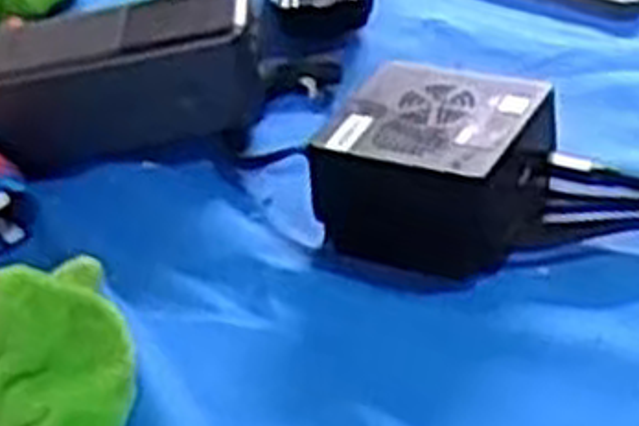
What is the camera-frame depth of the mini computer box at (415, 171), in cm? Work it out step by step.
Edges: (306, 148), (556, 148)
Actual size across the view ≈ 10.0 cm
Apparent size = 556 - 306 = 250 px
Focal length ≈ 1410 px
Distance from the camera = focal length · actual size / apparent size = 1410 · 10.0 / 250 = 56.4 cm
